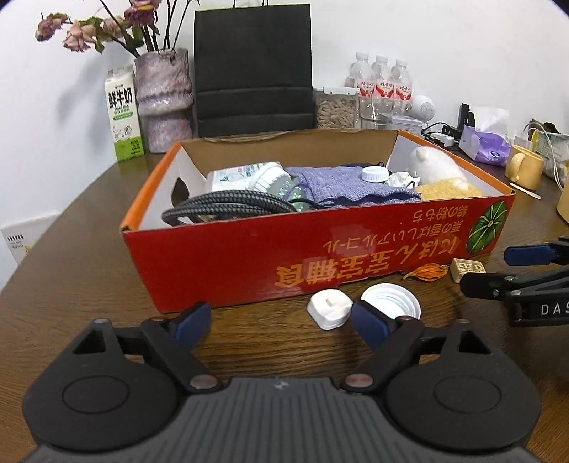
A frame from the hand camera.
Question: Is the red box seen at (320,256) farther from the camera than the white bottle seen at (270,177), or is it the other way around?
Answer: white bottle

Question: Is the spot at (306,50) farther from the camera than the spot at (380,204), or is it the other way around?
Answer: spot at (306,50)

Question: Is the purple knitted cloth seen at (345,185) farther from the camera than the spot at (308,238), or is it the other way around?
Answer: purple knitted cloth seen at (345,185)

Question: Is the tabletop seen at (71,249) farther from the camera than the large white cap seen at (391,303), or is it the other way around?
Answer: tabletop

